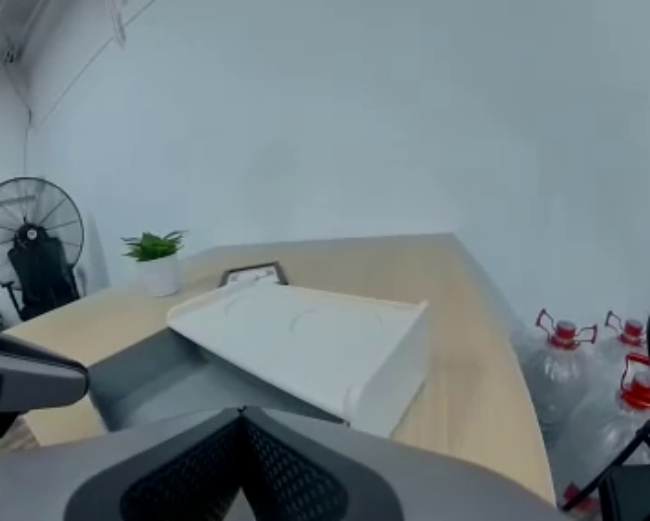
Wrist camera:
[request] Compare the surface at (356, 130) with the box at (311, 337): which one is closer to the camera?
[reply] the box at (311, 337)
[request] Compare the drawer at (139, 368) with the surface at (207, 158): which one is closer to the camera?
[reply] the drawer at (139, 368)
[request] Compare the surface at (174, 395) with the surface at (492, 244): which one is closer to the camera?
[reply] the surface at (174, 395)
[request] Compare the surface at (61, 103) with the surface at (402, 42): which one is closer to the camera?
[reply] the surface at (402, 42)
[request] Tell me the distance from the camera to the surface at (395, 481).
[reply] approximately 5.8 centimeters
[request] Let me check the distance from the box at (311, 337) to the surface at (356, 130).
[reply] approximately 85.3 centimeters
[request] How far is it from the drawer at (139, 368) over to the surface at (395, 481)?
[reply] approximately 29.4 centimeters
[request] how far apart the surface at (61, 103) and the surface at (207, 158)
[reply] approximately 165.2 centimeters
